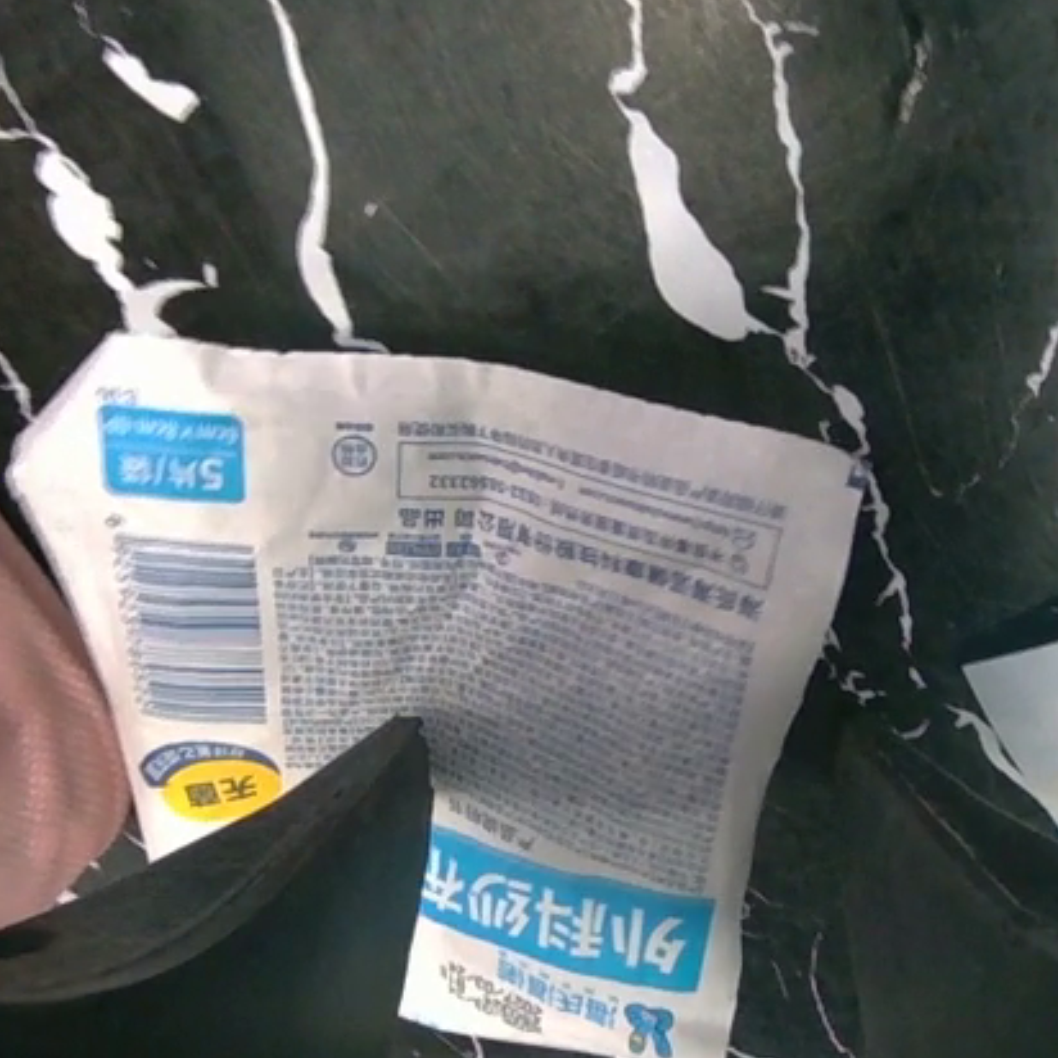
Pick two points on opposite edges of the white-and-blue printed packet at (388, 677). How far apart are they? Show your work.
Real size ≈ 9.0 cm
Endpoints: (70, 601), (772, 769)
Size in pixels = √((772 - 70)² + (769 - 601)²) = 722 px
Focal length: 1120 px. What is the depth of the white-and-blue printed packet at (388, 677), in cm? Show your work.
Distance = focal length · real size / size in pixels = 1120 · 9.0 / 722 = 14.0 cm
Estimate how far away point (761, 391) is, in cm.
13.1
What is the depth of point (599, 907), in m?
0.147
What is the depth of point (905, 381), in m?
0.127
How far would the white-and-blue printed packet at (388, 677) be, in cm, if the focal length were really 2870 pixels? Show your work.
Distance = focal length · real size / size in pixels = 2870 · 9.0 / 722 = 35.8 cm
